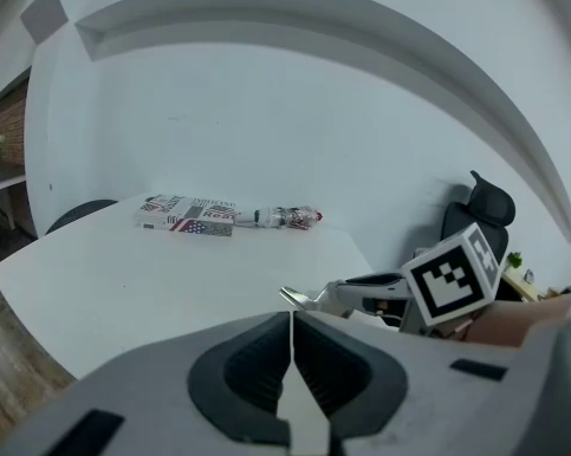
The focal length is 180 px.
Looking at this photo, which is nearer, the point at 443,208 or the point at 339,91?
the point at 339,91

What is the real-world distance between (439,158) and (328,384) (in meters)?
0.81

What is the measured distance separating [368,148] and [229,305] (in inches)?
23.80

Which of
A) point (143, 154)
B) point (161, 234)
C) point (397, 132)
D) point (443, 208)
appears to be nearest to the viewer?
point (161, 234)

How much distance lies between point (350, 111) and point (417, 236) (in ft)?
1.91

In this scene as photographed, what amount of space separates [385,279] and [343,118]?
51.2 cm

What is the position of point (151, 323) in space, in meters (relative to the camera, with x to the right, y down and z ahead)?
(-0.179, 0.129, 0.193)

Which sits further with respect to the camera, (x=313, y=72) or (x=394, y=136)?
(x=394, y=136)

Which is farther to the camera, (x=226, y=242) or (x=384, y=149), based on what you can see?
(x=384, y=149)

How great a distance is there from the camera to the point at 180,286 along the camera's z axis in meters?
0.27

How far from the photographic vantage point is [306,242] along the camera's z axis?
510mm

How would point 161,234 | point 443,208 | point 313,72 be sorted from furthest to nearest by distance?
point 443,208 → point 313,72 → point 161,234

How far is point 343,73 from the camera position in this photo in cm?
44.5

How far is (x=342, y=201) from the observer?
617mm

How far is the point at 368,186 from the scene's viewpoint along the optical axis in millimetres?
591

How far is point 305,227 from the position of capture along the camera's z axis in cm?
59.2

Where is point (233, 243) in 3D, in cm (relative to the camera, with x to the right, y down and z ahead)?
(-12.5, 3.9, 42.1)

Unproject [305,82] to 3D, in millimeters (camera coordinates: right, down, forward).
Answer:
(63, -462, 464)

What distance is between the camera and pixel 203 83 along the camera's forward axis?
46.5cm

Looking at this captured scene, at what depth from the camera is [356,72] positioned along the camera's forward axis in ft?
1.44

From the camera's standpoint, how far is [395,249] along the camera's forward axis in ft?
2.28

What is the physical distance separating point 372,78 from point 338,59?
12.9 cm

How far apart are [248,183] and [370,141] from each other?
443mm
